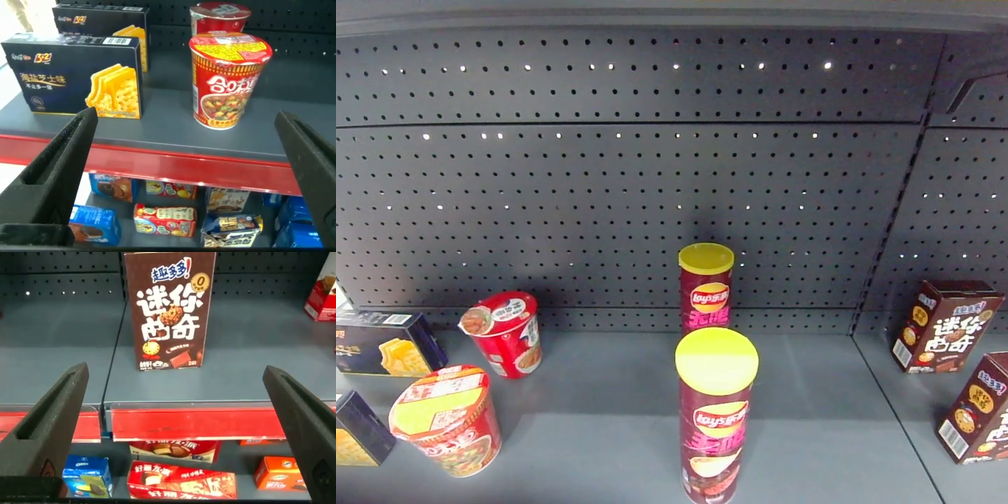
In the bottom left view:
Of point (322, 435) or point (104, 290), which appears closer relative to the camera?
point (322, 435)

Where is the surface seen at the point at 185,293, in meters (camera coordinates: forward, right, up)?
(0.238, 0.018, 0.089)

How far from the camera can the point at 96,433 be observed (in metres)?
0.27

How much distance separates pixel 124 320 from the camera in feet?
1.34

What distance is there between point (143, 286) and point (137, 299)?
15 millimetres

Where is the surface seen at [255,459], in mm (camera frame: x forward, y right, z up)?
(638, 242, -224)

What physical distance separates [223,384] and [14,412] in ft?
0.85

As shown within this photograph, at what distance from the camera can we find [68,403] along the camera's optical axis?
9.4 centimetres

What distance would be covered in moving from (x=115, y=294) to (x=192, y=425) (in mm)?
323

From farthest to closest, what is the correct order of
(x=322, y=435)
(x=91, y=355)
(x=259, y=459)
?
(x=259, y=459), (x=91, y=355), (x=322, y=435)

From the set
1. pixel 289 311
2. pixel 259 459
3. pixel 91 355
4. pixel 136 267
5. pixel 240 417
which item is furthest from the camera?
pixel 259 459

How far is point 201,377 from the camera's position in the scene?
0.977ft

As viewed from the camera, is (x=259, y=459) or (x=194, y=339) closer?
(x=194, y=339)

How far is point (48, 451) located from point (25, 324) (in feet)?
1.33

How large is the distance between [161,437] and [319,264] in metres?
0.43

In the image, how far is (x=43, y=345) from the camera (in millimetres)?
355

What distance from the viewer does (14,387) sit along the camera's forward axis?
0.29 m

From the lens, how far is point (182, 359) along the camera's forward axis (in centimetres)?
29.7

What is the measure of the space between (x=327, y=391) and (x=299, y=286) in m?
0.27

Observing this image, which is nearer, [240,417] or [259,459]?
[240,417]

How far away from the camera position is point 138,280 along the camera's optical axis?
0.23 metres

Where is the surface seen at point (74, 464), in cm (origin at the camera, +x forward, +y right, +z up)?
(49.7, -20.6, -19.1)

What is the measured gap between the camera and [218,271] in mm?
436
